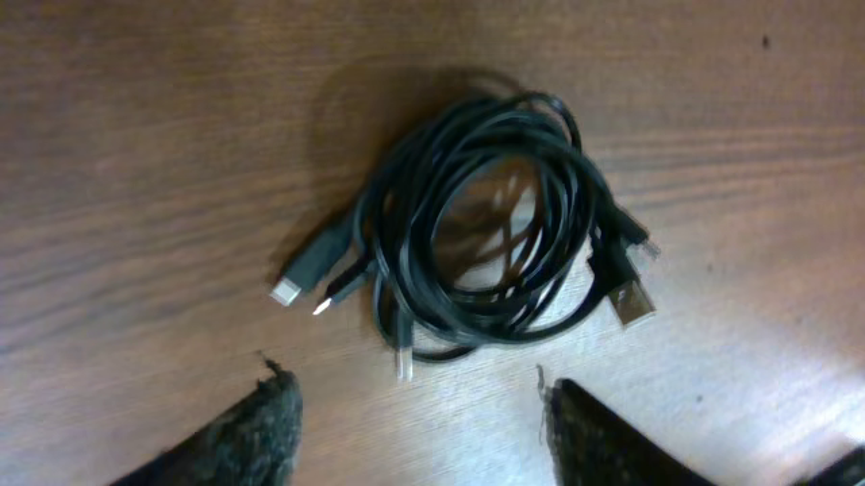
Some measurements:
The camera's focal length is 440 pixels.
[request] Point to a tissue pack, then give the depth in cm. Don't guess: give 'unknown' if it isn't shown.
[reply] unknown
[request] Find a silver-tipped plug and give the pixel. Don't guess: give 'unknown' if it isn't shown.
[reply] (629, 300)
